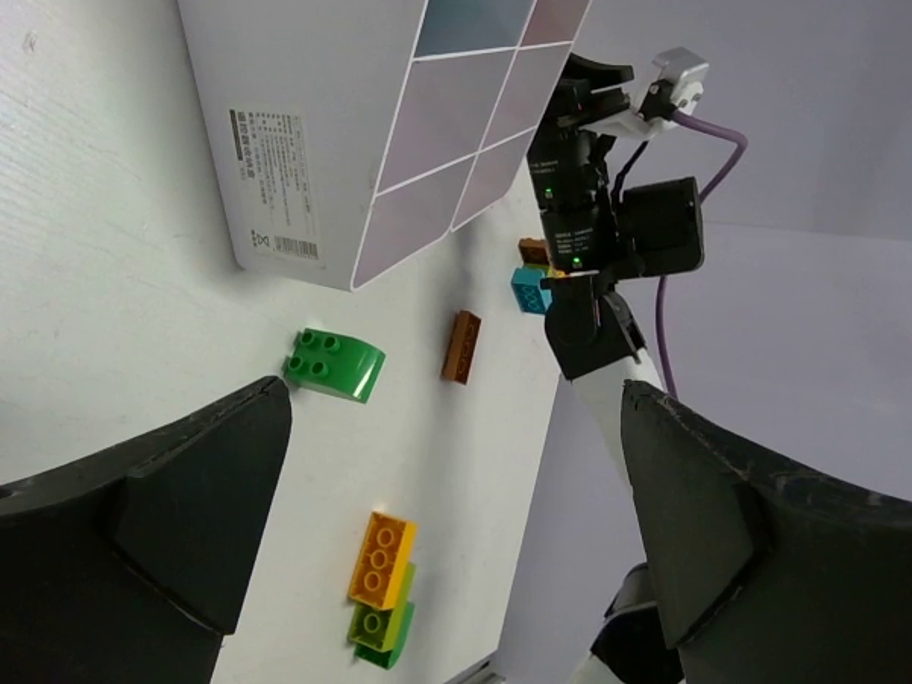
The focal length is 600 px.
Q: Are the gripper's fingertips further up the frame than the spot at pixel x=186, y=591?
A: yes
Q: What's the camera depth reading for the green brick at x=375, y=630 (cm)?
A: 44.7
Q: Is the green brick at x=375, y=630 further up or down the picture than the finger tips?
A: down
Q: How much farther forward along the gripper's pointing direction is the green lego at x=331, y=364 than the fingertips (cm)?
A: 11.3
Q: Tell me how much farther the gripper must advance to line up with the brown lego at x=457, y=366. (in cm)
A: 22.6
